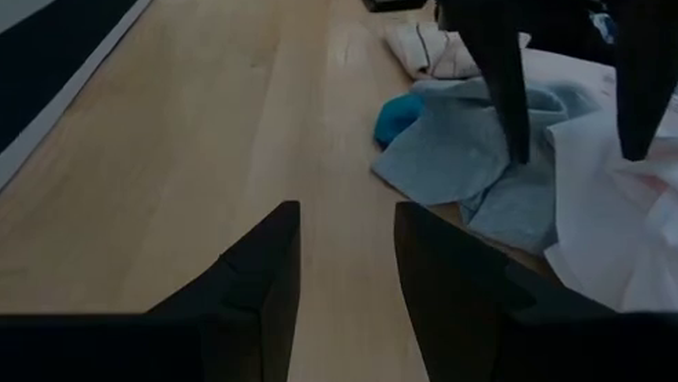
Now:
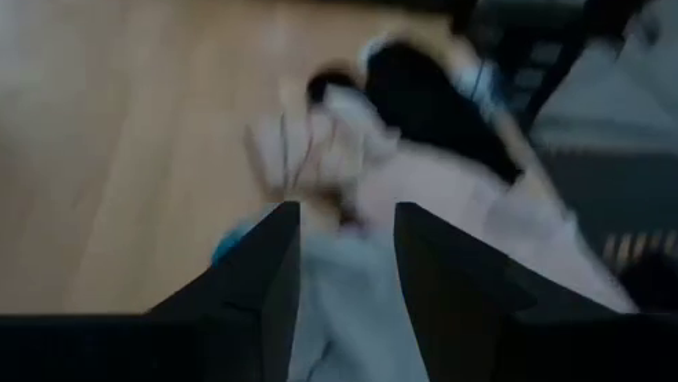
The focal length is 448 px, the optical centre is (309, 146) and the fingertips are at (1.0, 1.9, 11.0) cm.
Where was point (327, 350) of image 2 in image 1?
[507, 169]
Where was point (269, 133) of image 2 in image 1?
[407, 34]
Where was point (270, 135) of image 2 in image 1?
[408, 36]
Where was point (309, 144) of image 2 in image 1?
[446, 42]
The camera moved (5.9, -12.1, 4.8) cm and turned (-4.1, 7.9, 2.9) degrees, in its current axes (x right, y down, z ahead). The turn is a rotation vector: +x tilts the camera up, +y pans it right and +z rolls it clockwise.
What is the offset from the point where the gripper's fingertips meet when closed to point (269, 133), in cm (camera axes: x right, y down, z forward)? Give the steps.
In image 1: (407, 34)
Lens distortion: small
Corrected for the turn = (407, 34) rotated by (4.1, -7.9, -2.9) degrees = (339, -2)
Shift in y = -2 - 133 = -135 px
Pixels from centre = -2 - 146 = -148 px
Depth = (focal length * move down - pixels from centre * move ahead) / shift = (448 * (-12.1) - (-148) * 4.8) / (-135) = (-5420.8 - (-710.4)) / (-135) = -4710.4 / (-135) = 34.9 cm
Right of the camera = (x - centre x) * depth / focal length = (269 - 309) * 34.9 / 448 = -3.1 cm
Down from the camera = (y - centre y) * depth / focal length = (133 - 146) * 34.9 / 448 = -1.0 cm
Offset = (right, down, depth) - fingertips = (-3.1, -1.0, 34.9) - (1.0, 1.9, 11.0) = (-4.1, -2.9, 23.9) cm
Between the fingers? no
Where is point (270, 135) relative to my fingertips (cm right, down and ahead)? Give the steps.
In image 1: (408, 36)
Lens distortion: small
Corrected for the turn = (408, 36) rotated by (4.1, -7.9, -2.9) degrees = (340, 1)
Shift in y = 1 - 135 = -134 px
Pixels from centre = 1 - 146 = -145 px
Depth = (focal length * move down - pixels from centre * move ahead) / shift = (448 * (-12.1) - (-145) * 4.8) / (-134) = (-5420.8 - (-696)) / (-134) = -4724.8 / (-134) = 35.3 cm
Right of the camera = (x - centre x) * depth / focal length = (270 - 309) * 35.3 / 448 = -3.1 cm
Down from the camera = (y - centre y) * depth / focal length = (135 - 146) * 35.3 / 448 = -0.9 cm
Offset = (right, down, depth) - fingertips = (-3.1, -0.9, 35.3) - (1.0, 1.9, 11.0) = (-4.1, -2.8, 24.3) cm
Between the fingers? no
